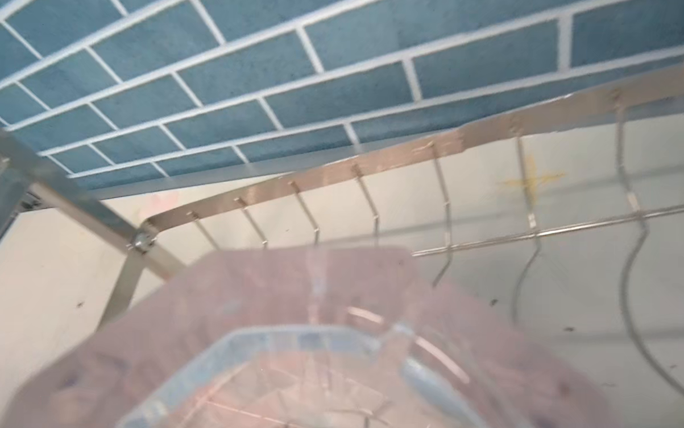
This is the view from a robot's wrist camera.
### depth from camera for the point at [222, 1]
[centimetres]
26.8 cm

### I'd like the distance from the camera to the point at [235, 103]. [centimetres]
33.9 cm

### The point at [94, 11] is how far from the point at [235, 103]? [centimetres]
11.8 cm

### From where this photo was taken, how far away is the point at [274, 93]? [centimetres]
32.1 cm

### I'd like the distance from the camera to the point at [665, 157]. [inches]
8.2 in

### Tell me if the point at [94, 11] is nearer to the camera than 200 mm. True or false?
false

